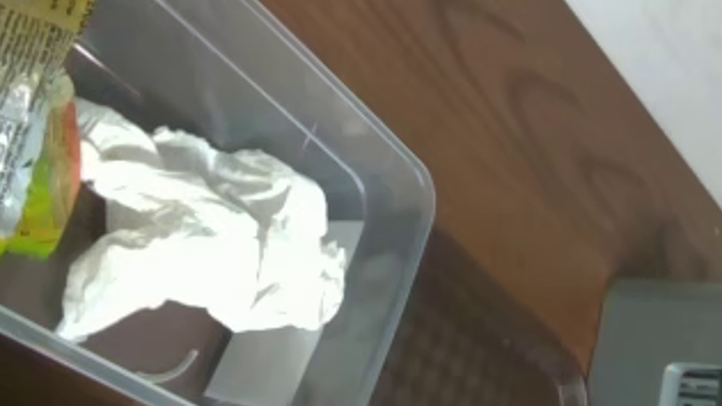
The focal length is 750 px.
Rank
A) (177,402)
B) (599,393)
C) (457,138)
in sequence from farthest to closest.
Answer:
(599,393) → (457,138) → (177,402)

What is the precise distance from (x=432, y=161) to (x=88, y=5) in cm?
27.2

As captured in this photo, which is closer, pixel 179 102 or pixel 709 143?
pixel 179 102

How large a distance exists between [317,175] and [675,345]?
0.35 m

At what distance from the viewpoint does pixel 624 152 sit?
639mm

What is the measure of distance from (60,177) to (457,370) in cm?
28.7

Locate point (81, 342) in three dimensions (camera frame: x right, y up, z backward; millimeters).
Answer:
(-113, -56, -298)

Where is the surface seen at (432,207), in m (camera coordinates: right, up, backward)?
(0.029, -0.002, -0.309)

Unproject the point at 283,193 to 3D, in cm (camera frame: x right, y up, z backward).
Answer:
(-3.2, 0.4, -30.3)

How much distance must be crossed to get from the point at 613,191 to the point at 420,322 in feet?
0.86

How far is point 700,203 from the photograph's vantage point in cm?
74.0

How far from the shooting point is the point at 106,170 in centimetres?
27.8

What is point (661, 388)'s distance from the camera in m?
0.53

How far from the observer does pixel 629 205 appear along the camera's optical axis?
63.9 cm

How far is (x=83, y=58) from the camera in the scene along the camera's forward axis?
0.987 ft

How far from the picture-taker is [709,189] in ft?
2.47

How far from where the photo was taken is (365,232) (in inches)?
12.71

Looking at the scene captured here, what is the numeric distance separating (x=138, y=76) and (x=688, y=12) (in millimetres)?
431

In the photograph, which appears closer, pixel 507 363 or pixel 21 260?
pixel 21 260

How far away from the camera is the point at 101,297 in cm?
26.7

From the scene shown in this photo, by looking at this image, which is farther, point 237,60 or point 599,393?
point 599,393

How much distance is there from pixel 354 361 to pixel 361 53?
205mm

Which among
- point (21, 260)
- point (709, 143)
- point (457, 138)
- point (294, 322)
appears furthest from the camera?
point (709, 143)
